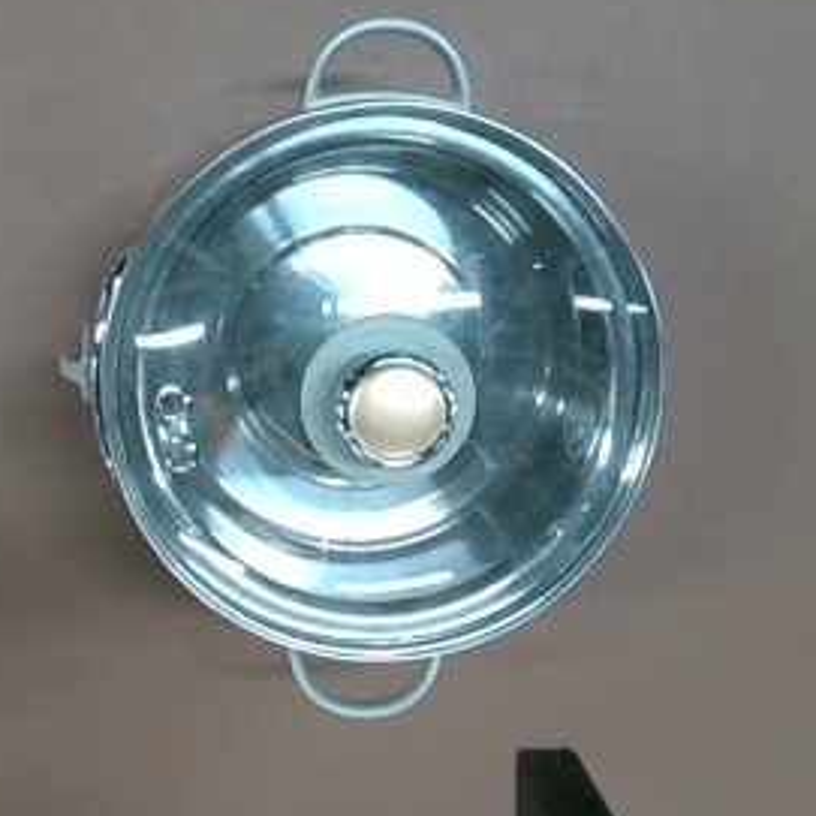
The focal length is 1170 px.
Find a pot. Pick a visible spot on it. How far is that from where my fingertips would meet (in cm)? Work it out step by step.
Where the fingertips would meet: pixel (174, 772), depth: about 16.4 cm
Pot: pixel (386, 411), depth: about 44.4 cm
Forward = object depth - fingertip depth = 44.4 - 16.4 = 28.0 cm
Right of the fingertips: about 6.2 cm
Down from the fingertips: about -3.6 cm
Total distance = sqrt(forward^2 + right^2 + down^2) = sqrt(28.0^2 + 6.2^2 + (-3.6)^2) = 28.9 cm
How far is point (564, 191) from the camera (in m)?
0.49
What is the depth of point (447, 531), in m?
0.56
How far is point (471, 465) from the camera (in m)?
0.57
